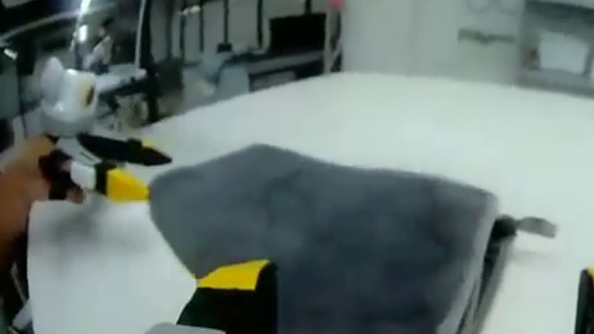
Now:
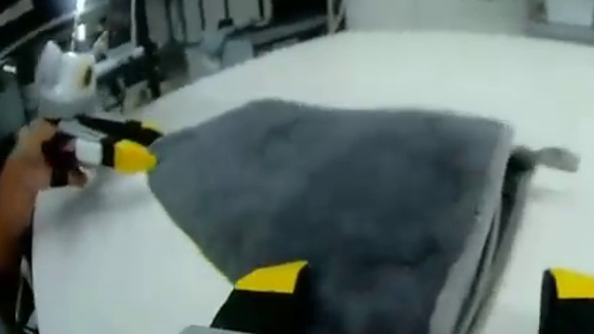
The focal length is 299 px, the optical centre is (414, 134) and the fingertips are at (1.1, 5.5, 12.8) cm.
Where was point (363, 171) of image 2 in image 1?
[361, 231]
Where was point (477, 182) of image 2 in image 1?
[464, 251]
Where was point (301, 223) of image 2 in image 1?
[305, 277]
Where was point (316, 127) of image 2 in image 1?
[316, 182]
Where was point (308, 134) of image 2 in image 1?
[309, 189]
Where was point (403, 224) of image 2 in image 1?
[397, 285]
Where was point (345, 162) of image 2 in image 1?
[344, 221]
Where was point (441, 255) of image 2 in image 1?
[429, 315]
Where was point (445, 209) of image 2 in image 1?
[434, 273]
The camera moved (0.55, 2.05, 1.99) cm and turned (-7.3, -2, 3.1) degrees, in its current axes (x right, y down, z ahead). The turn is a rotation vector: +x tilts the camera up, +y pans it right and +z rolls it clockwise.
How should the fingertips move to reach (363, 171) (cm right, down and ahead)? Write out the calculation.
Same point in image 1: (361, 231)
Lens distortion: too large to triangulate
Depth by eye ~ 18.9 cm
Right of the camera = (x - centre x) * depth / focal length = (363 - 414) * 18.9 / 299 = -3.2 cm
Down from the camera = (y - centre y) * depth / focal length = (171 - 134) * 18.9 / 299 = 2.3 cm
Offset = (right, down, depth) - fingertips = (-3.2, 2.3, 18.9) - (1.1, 5.5, 12.8) = (-4.3, -3.2, 6.1) cm
Between the fingers? no
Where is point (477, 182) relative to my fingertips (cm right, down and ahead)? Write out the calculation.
Same point in image 1: (464, 251)
Lens distortion: too large to triangulate
Depth by eye ~ 15.4 cm
Right of the camera = (x - centre x) * depth / focal length = (477 - 414) * 15.4 / 299 = 3.2 cm
Down from the camera = (y - centre y) * depth / focal length = (182 - 134) * 15.4 / 299 = 2.5 cm
Offset = (right, down, depth) - fingertips = (3.2, 2.5, 15.4) - (1.1, 5.5, 12.8) = (2.1, -3.0, 2.6) cm
Between the fingers? no
